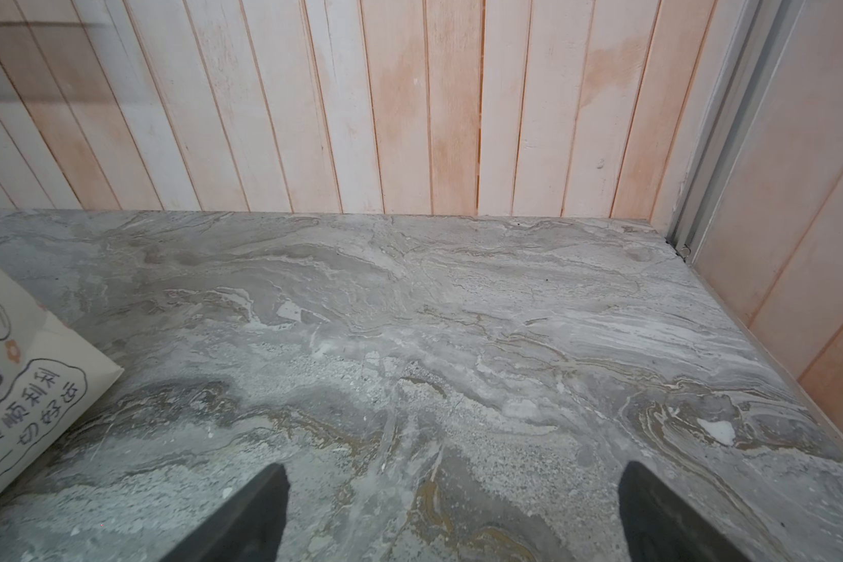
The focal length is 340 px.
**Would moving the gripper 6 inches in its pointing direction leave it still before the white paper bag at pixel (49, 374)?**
no

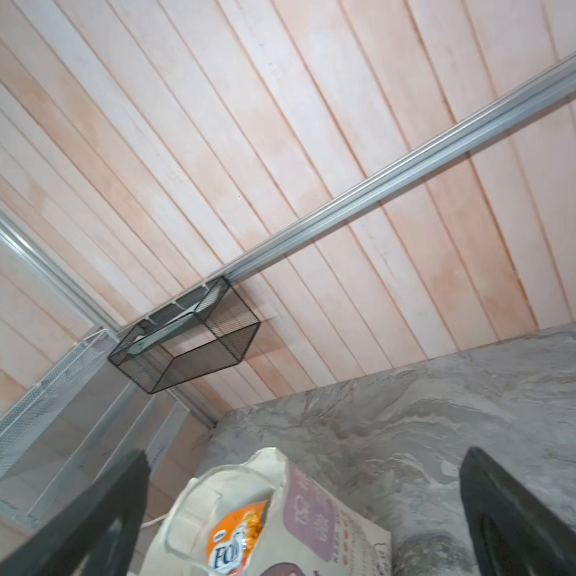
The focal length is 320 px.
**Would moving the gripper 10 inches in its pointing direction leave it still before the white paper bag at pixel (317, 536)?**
no

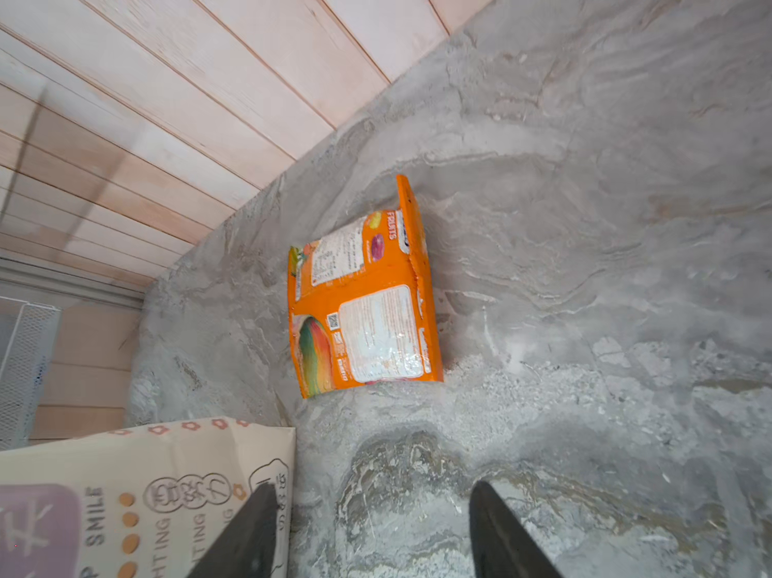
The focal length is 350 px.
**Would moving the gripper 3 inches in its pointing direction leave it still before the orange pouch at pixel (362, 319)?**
yes

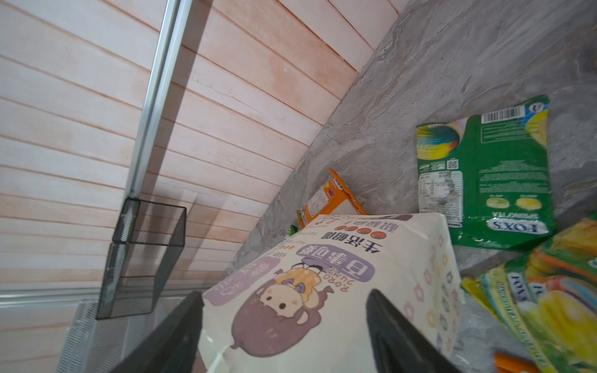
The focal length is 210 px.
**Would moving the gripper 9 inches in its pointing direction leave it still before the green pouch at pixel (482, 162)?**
no

